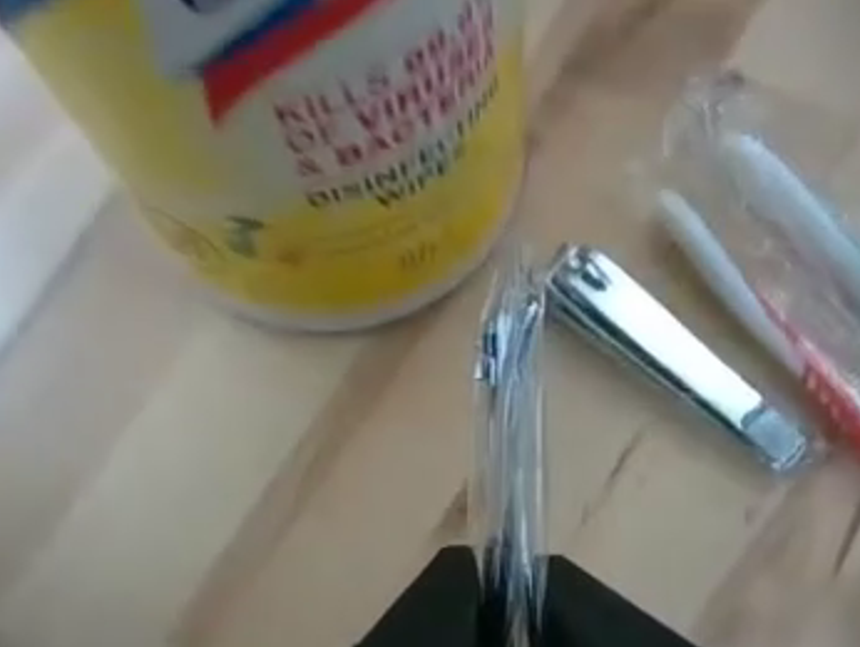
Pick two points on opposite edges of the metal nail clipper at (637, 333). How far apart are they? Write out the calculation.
Real size: about 7.9 cm
Opposite edges: (554, 262), (792, 466)
Apparent size = sqrt((792 - 554)^2 + (466 - 262)^2) = 313 px
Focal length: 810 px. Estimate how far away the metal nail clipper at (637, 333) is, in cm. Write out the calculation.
Distance from the camera = focal length * real size / apparent size = 810 * 7.9 / 313 = 20.4 cm
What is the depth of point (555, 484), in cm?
20.5
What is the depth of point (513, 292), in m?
0.224
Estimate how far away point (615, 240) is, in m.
0.226
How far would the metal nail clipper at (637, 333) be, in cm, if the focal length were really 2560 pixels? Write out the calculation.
Distance from the camera = focal length * real size / apparent size = 2560 * 7.9 / 313 = 64.6 cm
